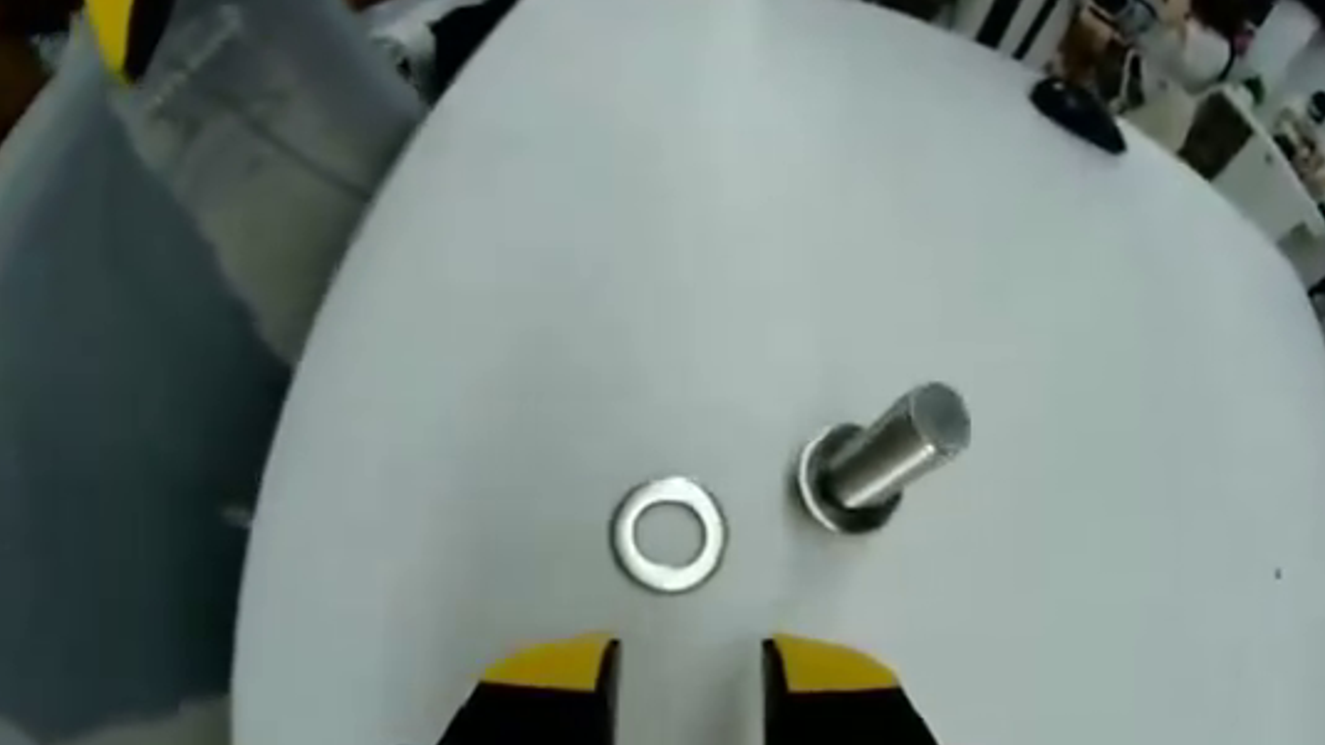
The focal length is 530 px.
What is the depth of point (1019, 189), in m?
0.246
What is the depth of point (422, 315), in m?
0.183
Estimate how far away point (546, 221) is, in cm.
20.3
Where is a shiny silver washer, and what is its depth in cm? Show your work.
Pixel: (672, 488)
Edge pixels: (629, 495), (709, 575)
Size in pixels = sqrt((709 - 629)^2 + (575 - 495)^2) = 113 px
Physical size: about 3.5 cm
Distance = focal length * physical size / size in pixels = 530 * 3.5 / 113 = 16.4 cm
